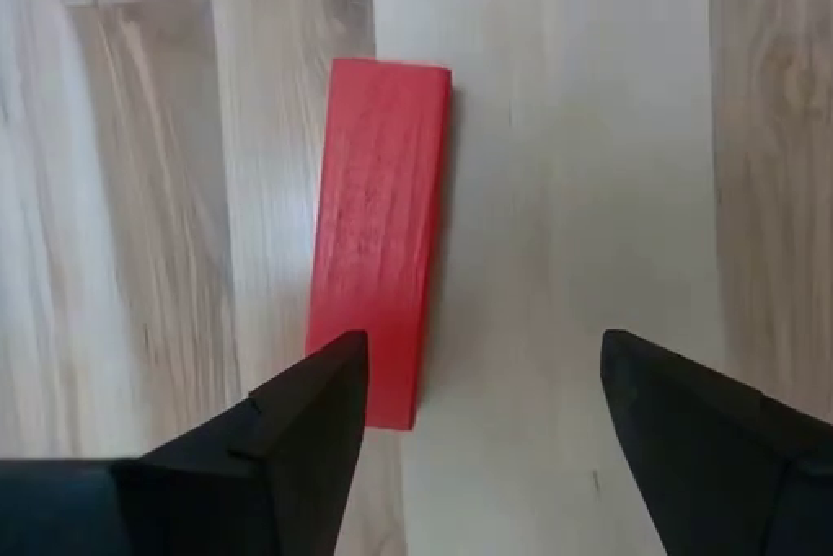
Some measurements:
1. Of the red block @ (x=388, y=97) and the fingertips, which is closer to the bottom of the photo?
the fingertips
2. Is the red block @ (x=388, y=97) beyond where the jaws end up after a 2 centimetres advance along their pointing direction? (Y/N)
Y
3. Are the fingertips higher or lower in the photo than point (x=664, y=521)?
higher
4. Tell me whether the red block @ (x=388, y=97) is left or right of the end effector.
left
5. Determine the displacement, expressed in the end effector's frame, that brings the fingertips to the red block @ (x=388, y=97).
left 2.1 centimetres; up 5.1 centimetres; forward 3.4 centimetres
